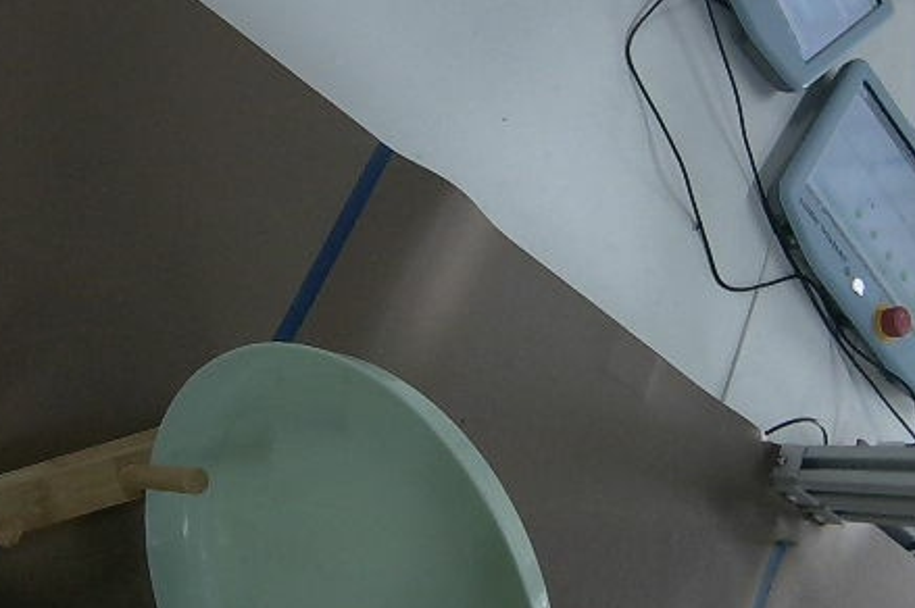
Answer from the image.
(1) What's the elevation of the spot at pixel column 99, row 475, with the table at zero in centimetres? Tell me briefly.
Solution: Its height is 8.0 cm.
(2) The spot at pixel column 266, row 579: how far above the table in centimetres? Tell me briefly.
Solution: It's 11.4 cm up.
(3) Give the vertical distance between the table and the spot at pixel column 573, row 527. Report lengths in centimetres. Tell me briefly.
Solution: Its height is 0.0 cm.
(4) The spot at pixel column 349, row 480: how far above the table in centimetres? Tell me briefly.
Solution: Its height is 16.5 cm.
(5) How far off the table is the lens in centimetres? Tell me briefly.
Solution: The camera is at 47.6 cm.
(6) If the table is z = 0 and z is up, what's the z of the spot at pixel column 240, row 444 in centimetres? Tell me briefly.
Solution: Its height is 12.4 cm.
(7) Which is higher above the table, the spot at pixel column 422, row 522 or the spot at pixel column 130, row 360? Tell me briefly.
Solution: The spot at pixel column 422, row 522 is higher.
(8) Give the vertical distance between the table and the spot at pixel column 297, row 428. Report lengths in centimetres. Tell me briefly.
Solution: Its height is 15.2 cm.
